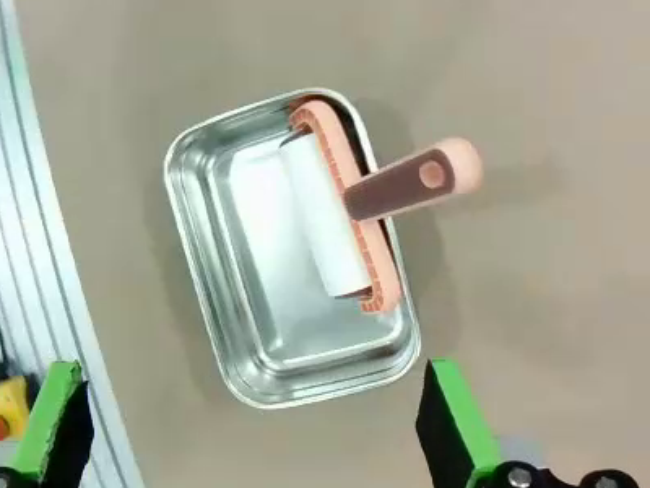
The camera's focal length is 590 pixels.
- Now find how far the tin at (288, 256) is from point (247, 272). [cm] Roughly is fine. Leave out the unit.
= 3
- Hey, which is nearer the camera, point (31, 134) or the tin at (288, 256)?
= tin at (288, 256)
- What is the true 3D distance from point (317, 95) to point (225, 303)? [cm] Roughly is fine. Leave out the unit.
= 15
